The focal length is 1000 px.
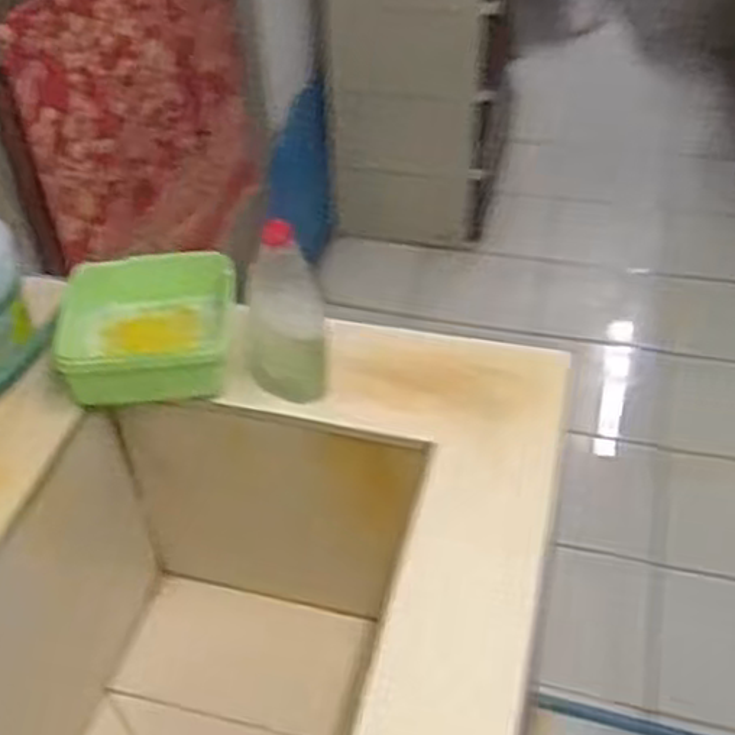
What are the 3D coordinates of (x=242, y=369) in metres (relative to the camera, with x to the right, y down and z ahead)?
(-0.141, 0.002, 1.116)

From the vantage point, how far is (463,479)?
1.008m

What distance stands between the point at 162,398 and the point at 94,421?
86 mm

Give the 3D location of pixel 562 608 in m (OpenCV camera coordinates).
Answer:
(0.334, 0.416, 1.791)

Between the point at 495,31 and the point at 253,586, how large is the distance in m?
1.550

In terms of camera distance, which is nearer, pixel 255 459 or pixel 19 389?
pixel 19 389

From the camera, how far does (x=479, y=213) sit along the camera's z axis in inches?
105.30

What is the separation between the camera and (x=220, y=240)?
6.424 feet

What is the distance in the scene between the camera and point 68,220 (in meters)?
1.413

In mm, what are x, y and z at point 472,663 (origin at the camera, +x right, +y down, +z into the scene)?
(88, 251, 875)

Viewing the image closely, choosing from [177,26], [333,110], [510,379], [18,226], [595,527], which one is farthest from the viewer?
[333,110]

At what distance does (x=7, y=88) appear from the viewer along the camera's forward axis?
1.226 m

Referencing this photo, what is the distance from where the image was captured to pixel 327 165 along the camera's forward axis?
253.8cm

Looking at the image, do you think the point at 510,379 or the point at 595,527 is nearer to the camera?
the point at 510,379

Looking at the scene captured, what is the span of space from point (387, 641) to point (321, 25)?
5.912 feet

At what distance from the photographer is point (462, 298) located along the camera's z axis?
8.958 ft

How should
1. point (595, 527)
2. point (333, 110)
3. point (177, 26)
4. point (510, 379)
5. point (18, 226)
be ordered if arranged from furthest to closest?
point (333, 110)
point (595, 527)
point (177, 26)
point (18, 226)
point (510, 379)

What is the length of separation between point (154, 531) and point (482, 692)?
0.647m

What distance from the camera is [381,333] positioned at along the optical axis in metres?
1.139

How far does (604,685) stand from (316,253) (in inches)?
53.69

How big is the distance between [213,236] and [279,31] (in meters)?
0.621

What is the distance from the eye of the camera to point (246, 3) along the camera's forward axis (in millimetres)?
2129
